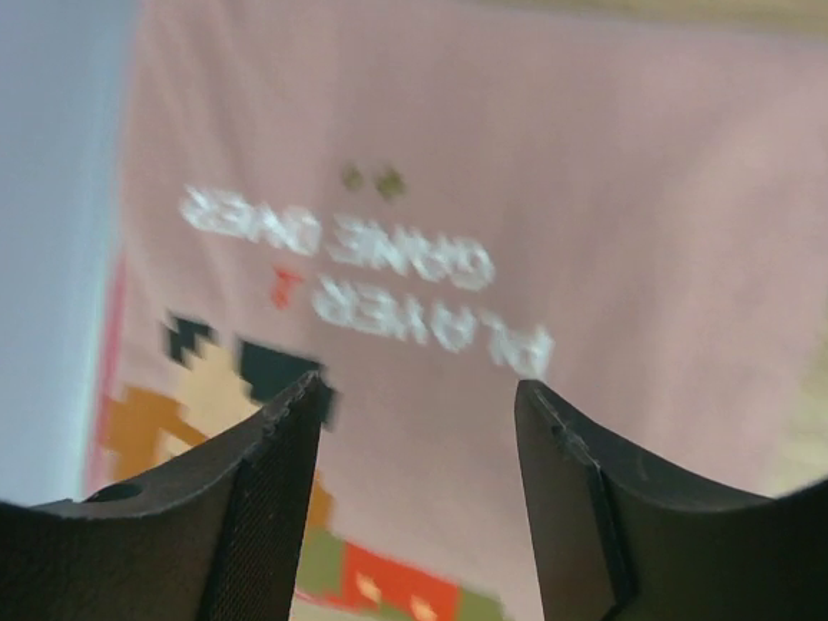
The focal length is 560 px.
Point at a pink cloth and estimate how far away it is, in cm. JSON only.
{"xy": [626, 200], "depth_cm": 20.8}
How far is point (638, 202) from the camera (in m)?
0.207
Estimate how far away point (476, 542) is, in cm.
23.3
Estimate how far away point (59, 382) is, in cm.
27.5
